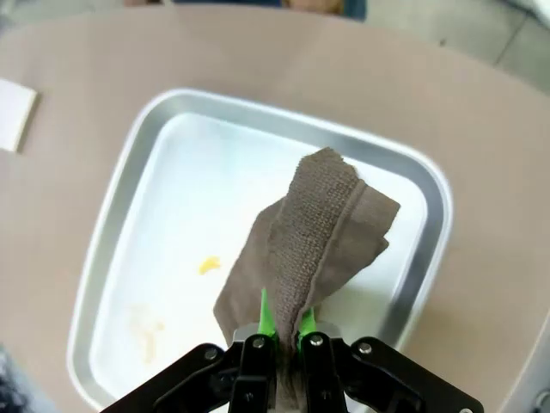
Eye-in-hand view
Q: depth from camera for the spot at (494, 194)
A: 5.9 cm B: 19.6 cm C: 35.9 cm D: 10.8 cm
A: B
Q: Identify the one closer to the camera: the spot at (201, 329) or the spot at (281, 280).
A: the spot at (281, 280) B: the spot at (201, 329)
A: A
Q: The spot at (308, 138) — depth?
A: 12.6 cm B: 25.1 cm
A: B
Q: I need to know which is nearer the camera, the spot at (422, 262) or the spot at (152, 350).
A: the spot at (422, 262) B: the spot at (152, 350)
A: A
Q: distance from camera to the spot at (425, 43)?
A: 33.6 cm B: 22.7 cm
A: B
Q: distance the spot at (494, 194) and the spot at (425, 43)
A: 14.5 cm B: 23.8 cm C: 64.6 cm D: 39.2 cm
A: A
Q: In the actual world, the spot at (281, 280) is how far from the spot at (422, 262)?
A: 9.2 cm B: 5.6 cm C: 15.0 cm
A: C
